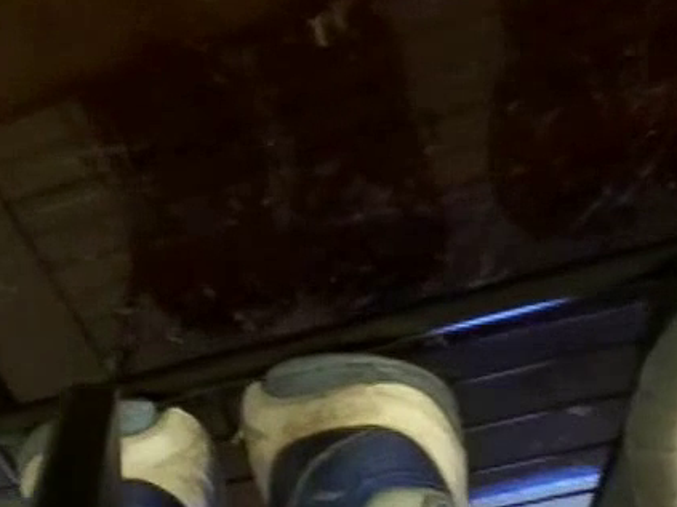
Looking at this photo, what's the depth of the spot at [426, 83]? about 56.5 cm
How far off is the spot at [280, 248] from whoever took this picture? about 62.7 cm
Please report the distance between the lens and the spot at [546, 355]. about 66.9 cm
